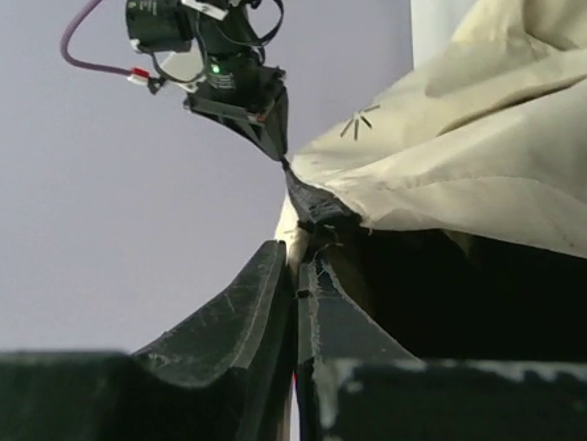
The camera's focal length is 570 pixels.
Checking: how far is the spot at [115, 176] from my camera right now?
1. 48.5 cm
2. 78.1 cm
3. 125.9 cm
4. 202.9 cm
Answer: 2
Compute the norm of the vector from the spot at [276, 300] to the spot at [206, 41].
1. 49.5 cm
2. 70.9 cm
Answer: 1
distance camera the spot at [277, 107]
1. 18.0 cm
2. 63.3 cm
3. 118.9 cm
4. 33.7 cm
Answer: 2
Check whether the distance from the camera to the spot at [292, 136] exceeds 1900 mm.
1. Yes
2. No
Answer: 2
